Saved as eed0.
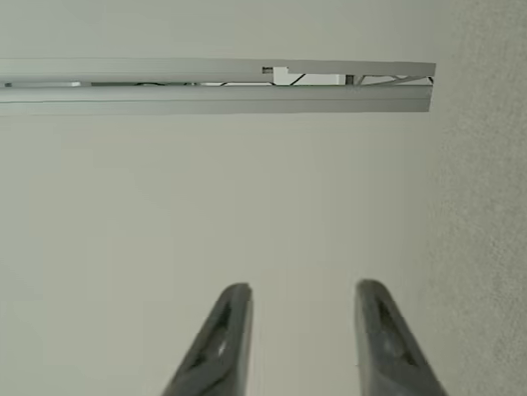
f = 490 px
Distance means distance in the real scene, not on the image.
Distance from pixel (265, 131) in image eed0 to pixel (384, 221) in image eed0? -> 23.7 centimeters.
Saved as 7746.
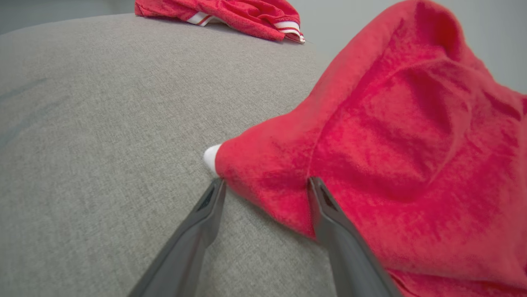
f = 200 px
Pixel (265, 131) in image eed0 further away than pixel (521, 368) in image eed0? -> Yep.
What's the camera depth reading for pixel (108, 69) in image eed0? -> 70.5 centimeters.
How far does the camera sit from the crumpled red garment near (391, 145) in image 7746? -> 10.0 centimeters.
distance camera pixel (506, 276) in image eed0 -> 23.3 centimeters.
